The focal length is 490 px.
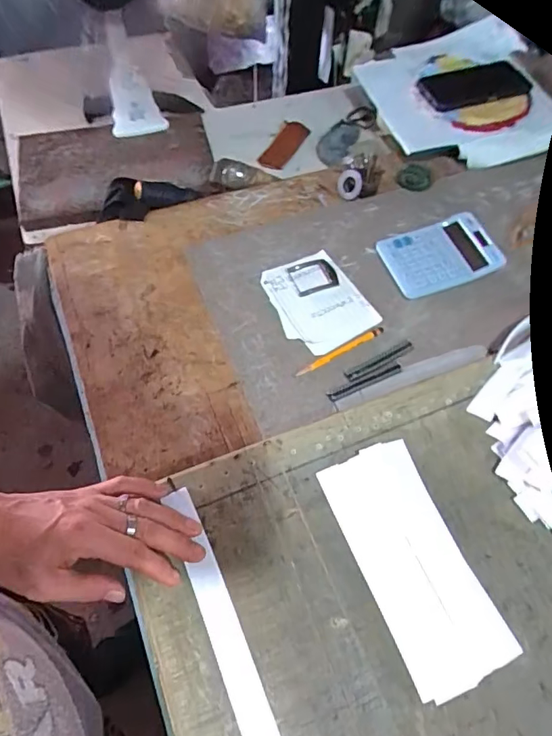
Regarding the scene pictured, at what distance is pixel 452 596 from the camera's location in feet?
1.353

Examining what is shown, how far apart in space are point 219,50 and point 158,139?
4.939 ft

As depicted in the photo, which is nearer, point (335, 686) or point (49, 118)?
point (335, 686)

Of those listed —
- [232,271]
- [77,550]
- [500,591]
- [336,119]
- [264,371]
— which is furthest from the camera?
[336,119]

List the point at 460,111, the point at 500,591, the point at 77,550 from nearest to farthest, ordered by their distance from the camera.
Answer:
1. the point at 77,550
2. the point at 500,591
3. the point at 460,111

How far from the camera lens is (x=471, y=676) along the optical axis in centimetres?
37.7

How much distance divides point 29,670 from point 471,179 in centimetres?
75.1

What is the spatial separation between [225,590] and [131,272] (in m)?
0.384

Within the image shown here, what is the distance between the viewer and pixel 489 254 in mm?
602

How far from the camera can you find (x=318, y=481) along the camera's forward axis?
0.453 metres

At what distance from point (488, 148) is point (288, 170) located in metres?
0.292

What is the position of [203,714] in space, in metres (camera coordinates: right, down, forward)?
(-0.053, 0.256, 0.361)

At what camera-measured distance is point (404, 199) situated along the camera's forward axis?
0.687 metres

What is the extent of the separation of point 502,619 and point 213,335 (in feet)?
1.273

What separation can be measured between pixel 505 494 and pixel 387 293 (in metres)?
0.268

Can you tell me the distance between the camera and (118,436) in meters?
0.496

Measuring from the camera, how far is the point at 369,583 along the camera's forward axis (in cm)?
41.4

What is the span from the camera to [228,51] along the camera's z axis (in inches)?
75.29

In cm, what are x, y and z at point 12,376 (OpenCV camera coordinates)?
(-79.0, 2.5, 146.4)

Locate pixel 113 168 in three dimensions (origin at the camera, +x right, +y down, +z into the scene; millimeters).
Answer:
(-237, -293, 716)

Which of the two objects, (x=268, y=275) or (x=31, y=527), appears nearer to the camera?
(x=31, y=527)

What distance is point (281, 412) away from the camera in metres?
0.505

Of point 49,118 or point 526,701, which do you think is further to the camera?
point 49,118
